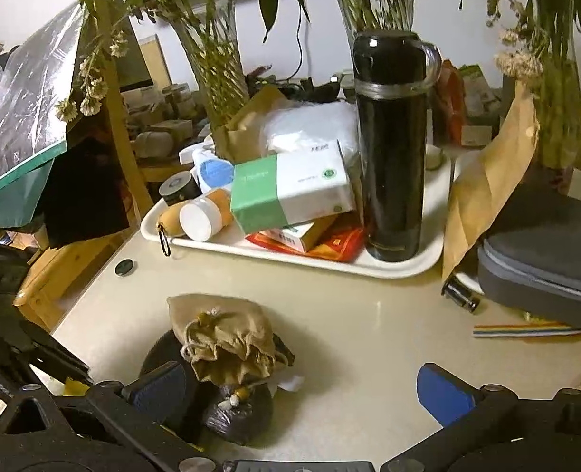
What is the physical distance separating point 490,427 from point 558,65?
1.476ft

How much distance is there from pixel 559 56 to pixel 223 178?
0.493m

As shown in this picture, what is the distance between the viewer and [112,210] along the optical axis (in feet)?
2.327

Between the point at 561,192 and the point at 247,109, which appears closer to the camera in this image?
the point at 561,192

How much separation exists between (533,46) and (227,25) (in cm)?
41.7

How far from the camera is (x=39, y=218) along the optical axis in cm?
62.7

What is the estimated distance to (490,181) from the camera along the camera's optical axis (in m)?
0.308

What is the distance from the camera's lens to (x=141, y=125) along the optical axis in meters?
1.057

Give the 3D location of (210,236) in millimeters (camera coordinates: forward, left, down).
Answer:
(446, 102, -1)

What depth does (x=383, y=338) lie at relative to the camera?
322mm

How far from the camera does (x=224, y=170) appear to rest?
21.07 inches

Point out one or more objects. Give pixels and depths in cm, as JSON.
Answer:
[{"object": "green-and-white tissue box", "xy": [293, 185], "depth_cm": 38.3}, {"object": "tan drawstring bag", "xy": [222, 340], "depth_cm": 26.7}, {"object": "white tray", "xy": [308, 261], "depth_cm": 39.4}, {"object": "grey zipped case", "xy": [569, 268], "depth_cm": 23.6}, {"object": "tabletop", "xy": [355, 321], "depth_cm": 34.3}, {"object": "tall black flask", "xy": [391, 149], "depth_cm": 30.9}]

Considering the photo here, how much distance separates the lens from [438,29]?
727 mm

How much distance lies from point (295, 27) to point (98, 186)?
2.302ft

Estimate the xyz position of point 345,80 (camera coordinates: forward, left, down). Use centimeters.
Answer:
(80.6, -12.8, -38.3)

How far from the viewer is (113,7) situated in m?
0.611

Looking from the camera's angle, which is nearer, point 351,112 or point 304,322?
point 304,322

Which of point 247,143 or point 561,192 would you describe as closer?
point 561,192
